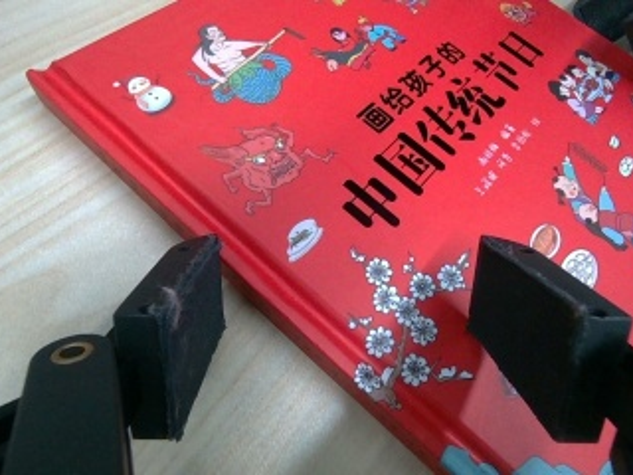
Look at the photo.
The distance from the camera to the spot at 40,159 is 11.4 cm.
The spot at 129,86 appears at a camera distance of 10.8 cm.
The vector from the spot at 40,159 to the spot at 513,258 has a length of 11.9 cm.
